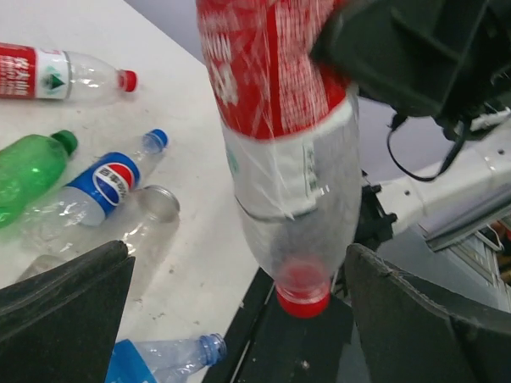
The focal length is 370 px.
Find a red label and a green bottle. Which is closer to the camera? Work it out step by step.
Red label: at (11, 58), depth ≈ 42.6 cm
Green bottle: at (3, 182), depth ≈ 33.9 cm
Comparison: 33.9 < 42.6
Closer: green bottle
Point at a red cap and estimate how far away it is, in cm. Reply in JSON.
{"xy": [129, 78], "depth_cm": 54.5}
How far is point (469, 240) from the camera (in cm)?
93.3
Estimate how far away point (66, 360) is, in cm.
9.7
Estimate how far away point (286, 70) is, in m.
0.111
